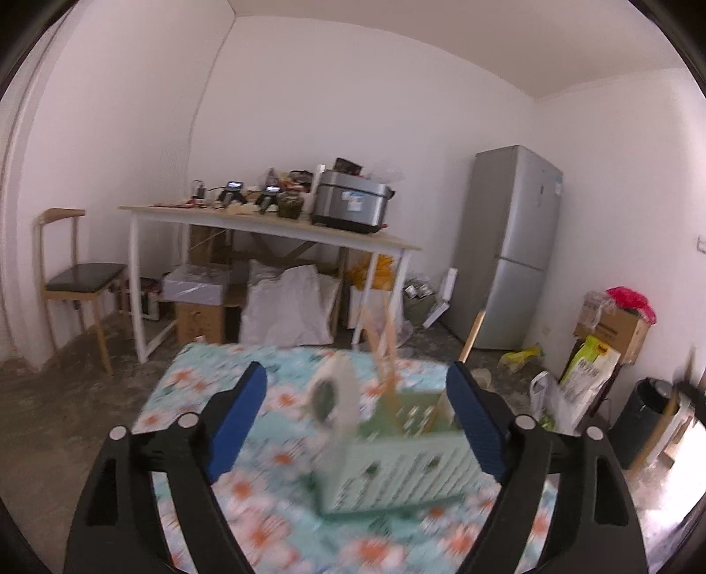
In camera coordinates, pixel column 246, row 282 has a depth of 57 in.
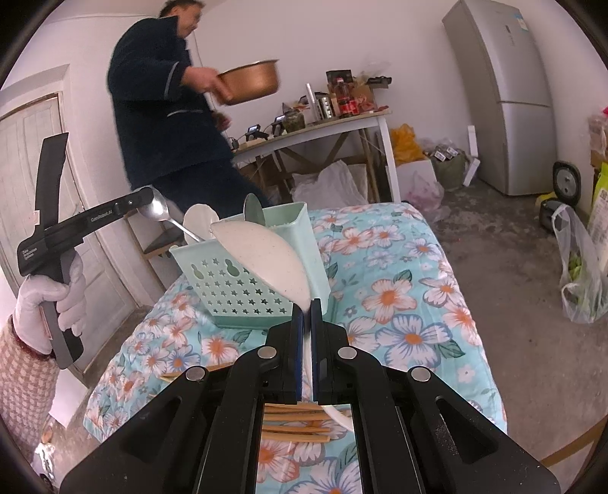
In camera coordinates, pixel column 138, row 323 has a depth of 50 in.
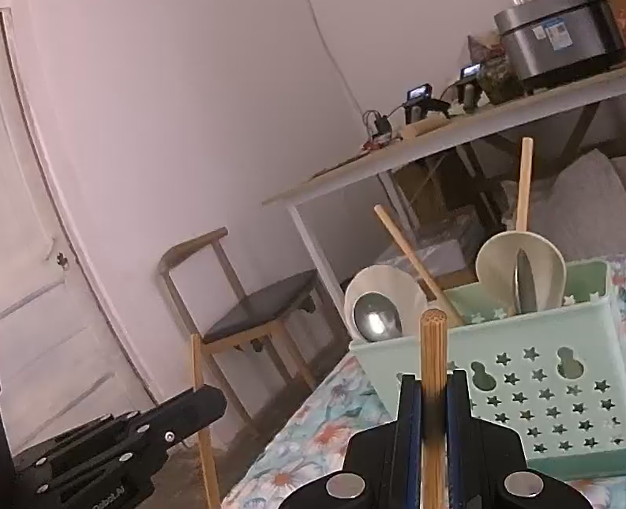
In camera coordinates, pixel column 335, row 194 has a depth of 95 in.
